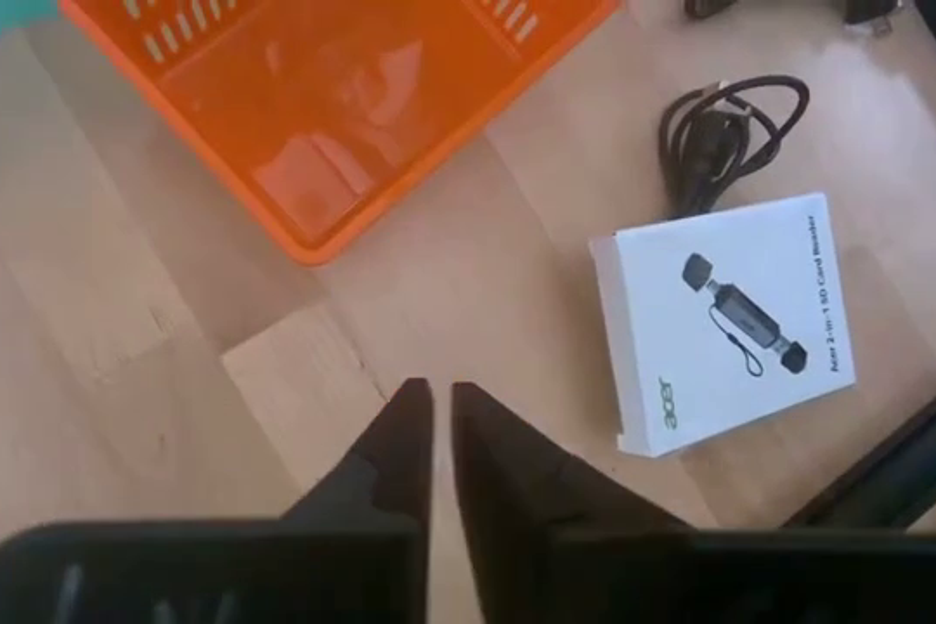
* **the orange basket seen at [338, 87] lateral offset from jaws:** left 0.031 m
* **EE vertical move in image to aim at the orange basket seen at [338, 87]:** up
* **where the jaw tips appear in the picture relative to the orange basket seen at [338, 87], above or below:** below
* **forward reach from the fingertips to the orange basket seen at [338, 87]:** 0.154 m
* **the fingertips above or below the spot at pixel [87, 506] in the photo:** above
